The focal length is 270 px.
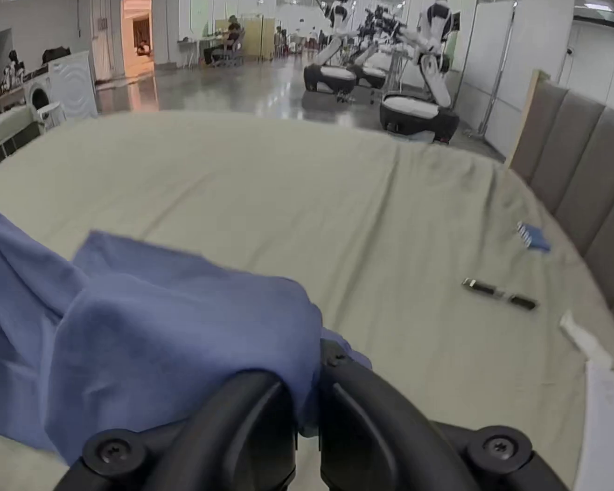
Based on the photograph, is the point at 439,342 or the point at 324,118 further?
the point at 324,118

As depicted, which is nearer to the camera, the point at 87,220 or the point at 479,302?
the point at 479,302

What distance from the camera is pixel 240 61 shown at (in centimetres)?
547.9

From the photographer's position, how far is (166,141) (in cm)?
61.4

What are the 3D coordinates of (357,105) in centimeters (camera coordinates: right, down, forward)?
(62.5, -170.8, 292.2)

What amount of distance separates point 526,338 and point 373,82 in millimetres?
4702

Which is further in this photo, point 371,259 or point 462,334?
point 371,259

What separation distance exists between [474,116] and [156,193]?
11.744 feet

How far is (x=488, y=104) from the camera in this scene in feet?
7.586

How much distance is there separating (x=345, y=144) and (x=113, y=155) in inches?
24.84

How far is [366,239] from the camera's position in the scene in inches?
15.43

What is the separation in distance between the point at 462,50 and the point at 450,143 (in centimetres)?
192.8

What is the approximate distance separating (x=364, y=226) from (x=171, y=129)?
2.169 feet

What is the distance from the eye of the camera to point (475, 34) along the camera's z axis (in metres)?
2.324

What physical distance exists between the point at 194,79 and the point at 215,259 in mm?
5181

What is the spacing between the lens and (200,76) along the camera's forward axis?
4.264 metres

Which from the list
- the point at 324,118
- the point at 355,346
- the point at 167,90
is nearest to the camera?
the point at 355,346

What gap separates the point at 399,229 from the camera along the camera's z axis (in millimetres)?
420

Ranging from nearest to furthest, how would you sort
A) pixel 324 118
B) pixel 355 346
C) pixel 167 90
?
1. pixel 355 346
2. pixel 324 118
3. pixel 167 90

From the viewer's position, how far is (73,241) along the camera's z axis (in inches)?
12.70

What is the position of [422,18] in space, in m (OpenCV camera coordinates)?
(0.967, -1.850, 1.510)

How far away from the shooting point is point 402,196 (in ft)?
1.640

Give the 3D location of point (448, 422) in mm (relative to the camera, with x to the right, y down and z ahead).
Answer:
(141, 180, 205)
